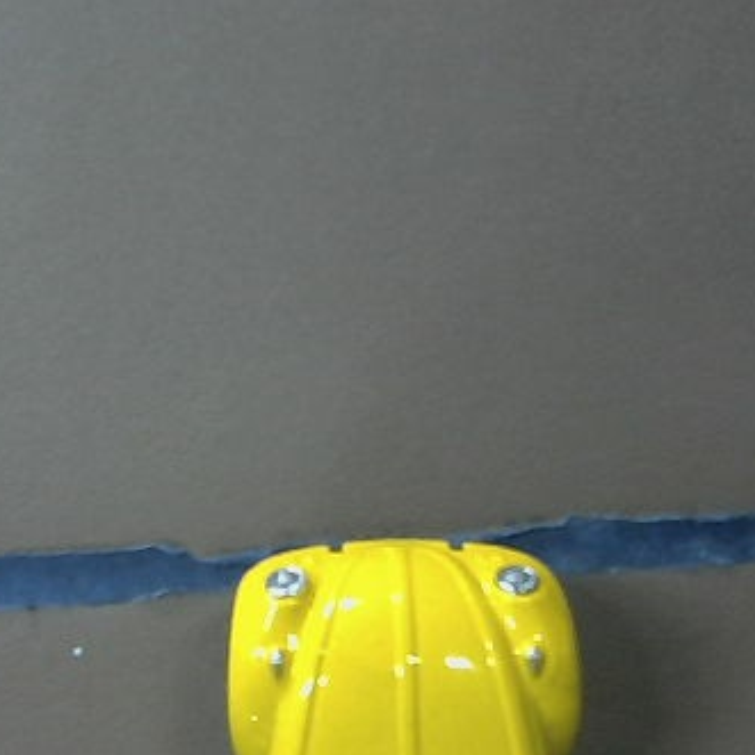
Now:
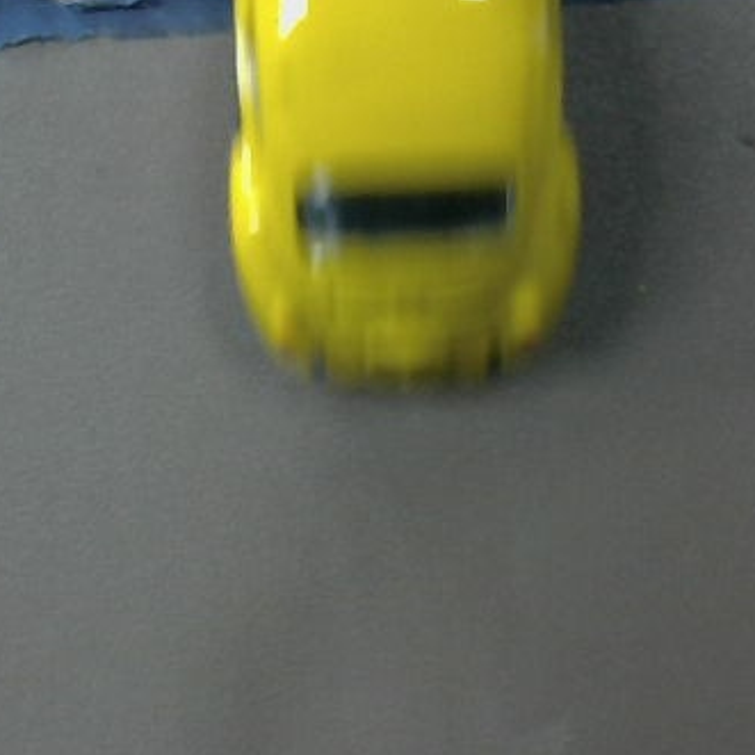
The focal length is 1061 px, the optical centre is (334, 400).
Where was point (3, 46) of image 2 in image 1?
[145, 598]
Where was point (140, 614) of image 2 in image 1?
out of view
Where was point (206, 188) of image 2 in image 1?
hidden
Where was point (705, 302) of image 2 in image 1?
out of view
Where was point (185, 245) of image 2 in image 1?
out of view
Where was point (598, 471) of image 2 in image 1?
out of view
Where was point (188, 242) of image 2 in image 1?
out of view
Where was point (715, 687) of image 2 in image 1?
out of view
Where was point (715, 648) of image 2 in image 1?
out of view
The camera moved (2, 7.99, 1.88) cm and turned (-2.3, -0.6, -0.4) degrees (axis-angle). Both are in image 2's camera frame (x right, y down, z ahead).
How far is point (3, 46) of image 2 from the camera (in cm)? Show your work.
Same point in image 1: (145, 598)
Lens distortion: small
Without the rotation = (145, 598) rotated by (2.3, 0.6, 0.4) degrees = (156, 553)
Disparity in y = 553 - 46 = 507 px
Pixels from centre = 553 - 400 = 153 px
Depth = (focal length * move down - pixels from centre * move ahead) / disparity = (1061 * 7.99 - 153 * 1.88) / 507 = (8477.39 - 287.64) / 507 = 8189.75 / 507 = 16.2 cm
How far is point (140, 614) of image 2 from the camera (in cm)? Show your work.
Same point in image 1: out of view, so can't triangulate
Depth: about 16.2 cm
